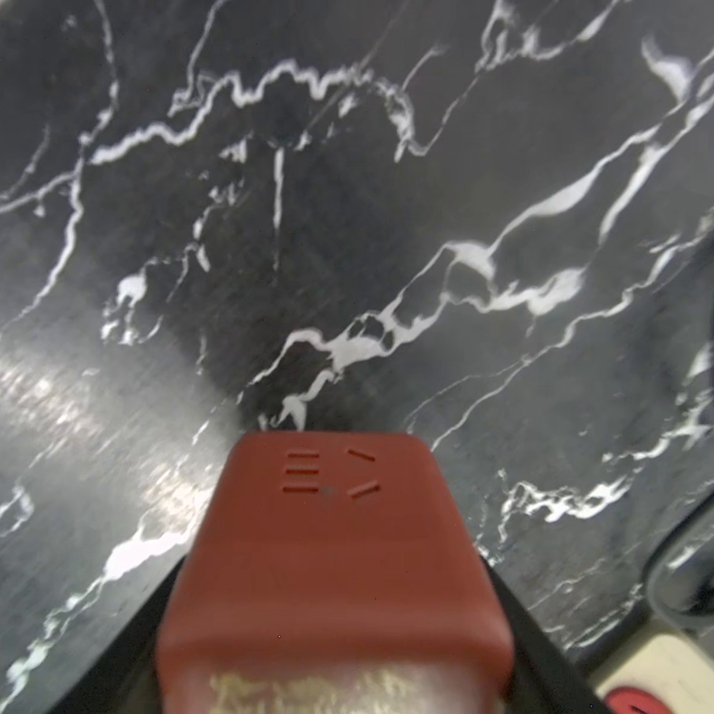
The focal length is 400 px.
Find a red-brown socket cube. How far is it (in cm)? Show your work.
Pixel: (332, 557)
Edges: (182, 572), (487, 572)
Apparent span = 487 - 182 = 305 px
True span ≈ 5.0 cm
Depth = focal length × true span / apparent span = 400 × 5.0 / 305 = 6.6 cm
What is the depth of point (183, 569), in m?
0.065
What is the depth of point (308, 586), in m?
0.060
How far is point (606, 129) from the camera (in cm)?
11.5
